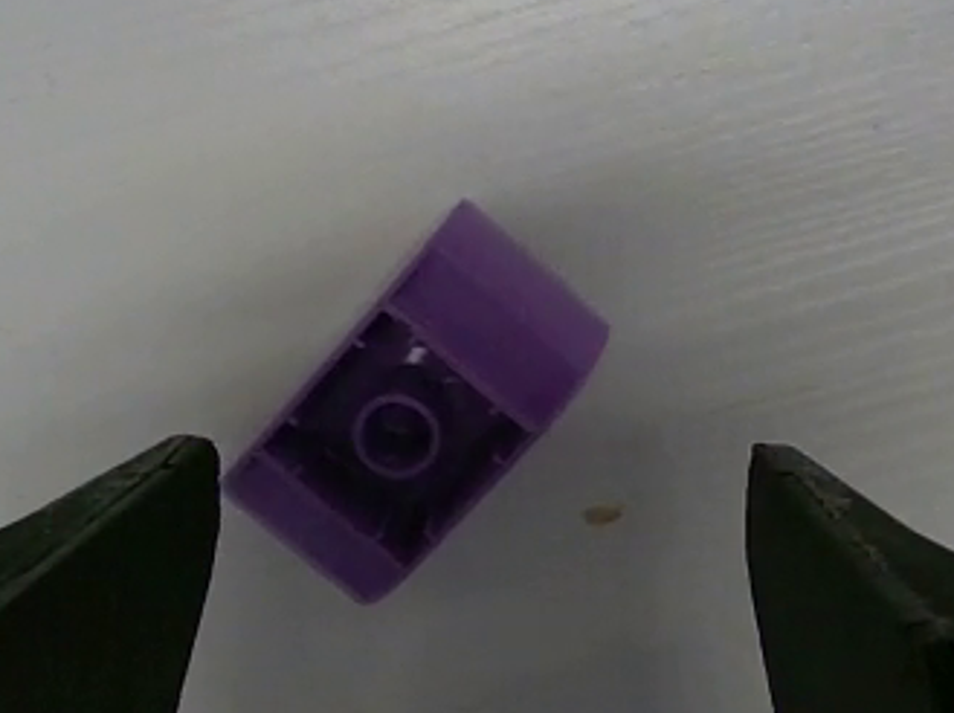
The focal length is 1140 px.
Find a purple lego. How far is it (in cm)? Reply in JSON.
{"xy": [477, 346], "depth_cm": 16.8}
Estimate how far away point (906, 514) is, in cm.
19.5
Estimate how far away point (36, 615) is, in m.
0.095
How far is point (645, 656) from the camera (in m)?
0.202
